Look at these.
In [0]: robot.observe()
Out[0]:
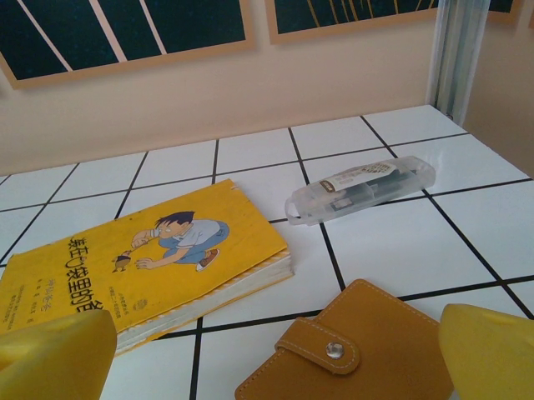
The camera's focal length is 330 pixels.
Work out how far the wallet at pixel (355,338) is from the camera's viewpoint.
0.179 m
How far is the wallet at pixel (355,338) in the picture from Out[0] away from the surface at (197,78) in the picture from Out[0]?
0.386 m
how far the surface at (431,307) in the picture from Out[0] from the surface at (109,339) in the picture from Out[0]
0.188 m
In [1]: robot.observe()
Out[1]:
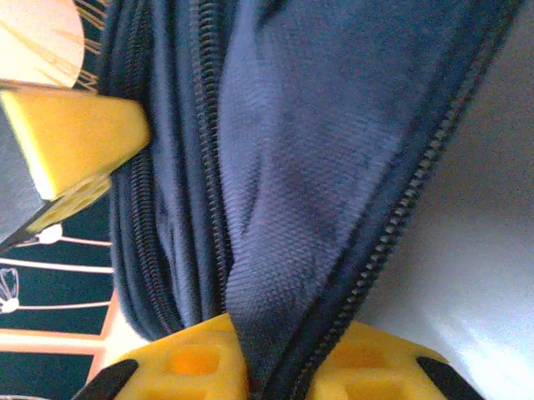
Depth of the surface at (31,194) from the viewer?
0.103 m
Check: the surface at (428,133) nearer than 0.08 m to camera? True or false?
true
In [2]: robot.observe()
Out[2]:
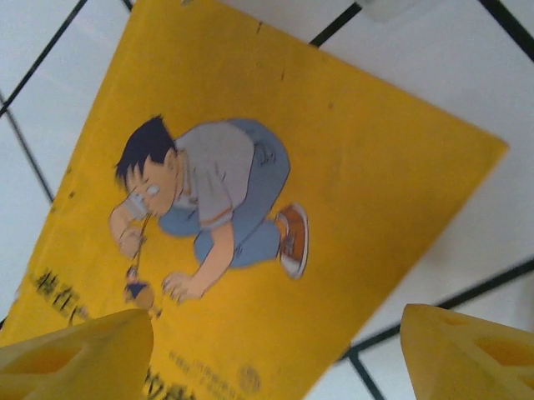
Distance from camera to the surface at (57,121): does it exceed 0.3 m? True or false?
false
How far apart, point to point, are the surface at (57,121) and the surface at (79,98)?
0.020 m
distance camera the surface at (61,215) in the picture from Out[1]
0.129 m
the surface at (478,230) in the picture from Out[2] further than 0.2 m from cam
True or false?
false
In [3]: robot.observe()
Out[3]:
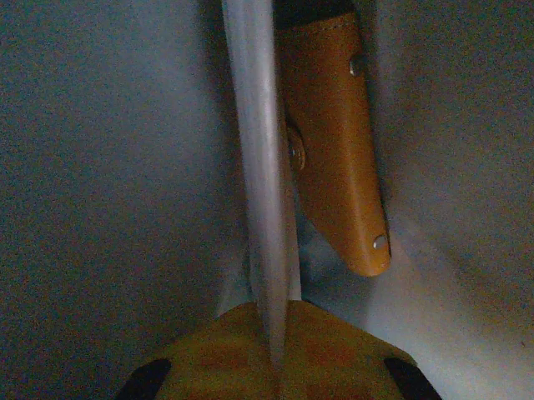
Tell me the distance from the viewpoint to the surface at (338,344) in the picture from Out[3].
0.070 m
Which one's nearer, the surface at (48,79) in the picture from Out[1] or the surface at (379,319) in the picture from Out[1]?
the surface at (379,319) in the picture from Out[1]
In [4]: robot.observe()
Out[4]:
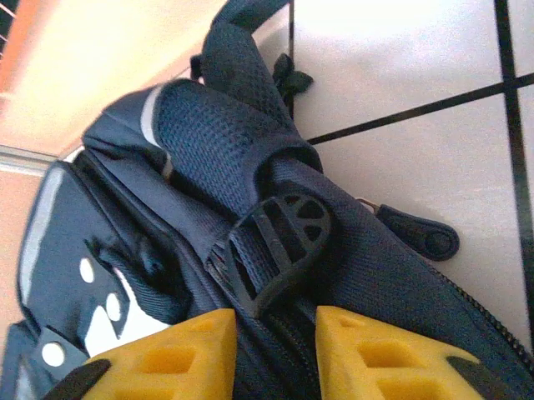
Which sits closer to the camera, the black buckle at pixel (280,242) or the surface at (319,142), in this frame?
the black buckle at pixel (280,242)
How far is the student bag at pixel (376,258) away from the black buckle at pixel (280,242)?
0.027 m
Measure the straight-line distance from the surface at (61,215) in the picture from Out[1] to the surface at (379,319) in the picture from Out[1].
0.201 m
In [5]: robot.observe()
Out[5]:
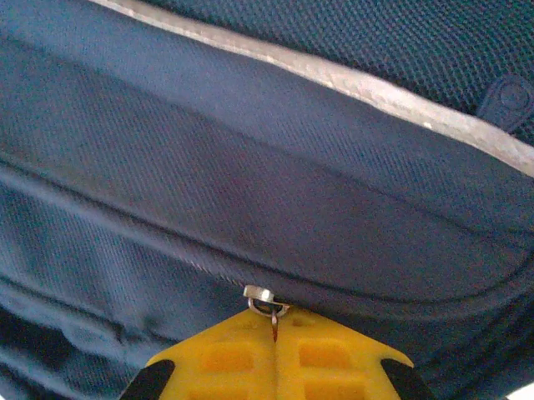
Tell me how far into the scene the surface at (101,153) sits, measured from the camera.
0.093 m
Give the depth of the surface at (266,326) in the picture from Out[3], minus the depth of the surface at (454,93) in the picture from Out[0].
-0.376 m
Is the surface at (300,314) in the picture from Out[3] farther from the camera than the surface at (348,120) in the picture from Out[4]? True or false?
false
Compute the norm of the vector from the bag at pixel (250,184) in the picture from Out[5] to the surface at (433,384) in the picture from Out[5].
0.087 m
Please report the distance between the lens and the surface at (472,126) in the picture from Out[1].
0.200 m
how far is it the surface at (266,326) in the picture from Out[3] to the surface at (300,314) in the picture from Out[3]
0.011 m
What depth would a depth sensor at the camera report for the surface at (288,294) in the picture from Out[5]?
0.092 m
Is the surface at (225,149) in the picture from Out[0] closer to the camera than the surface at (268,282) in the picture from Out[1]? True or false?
false
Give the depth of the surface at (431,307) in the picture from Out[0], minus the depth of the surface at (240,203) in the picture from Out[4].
0.085 m
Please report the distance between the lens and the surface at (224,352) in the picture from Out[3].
0.070 m
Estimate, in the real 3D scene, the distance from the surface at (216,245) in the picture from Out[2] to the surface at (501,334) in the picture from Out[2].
0.089 m
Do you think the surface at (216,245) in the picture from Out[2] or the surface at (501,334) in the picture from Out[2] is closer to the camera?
the surface at (501,334) in the picture from Out[2]
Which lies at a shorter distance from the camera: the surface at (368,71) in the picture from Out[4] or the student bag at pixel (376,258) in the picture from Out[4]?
the student bag at pixel (376,258) in the picture from Out[4]
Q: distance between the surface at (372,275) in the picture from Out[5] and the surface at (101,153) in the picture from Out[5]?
0.084 m
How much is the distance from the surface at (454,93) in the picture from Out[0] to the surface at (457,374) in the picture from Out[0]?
0.467 m
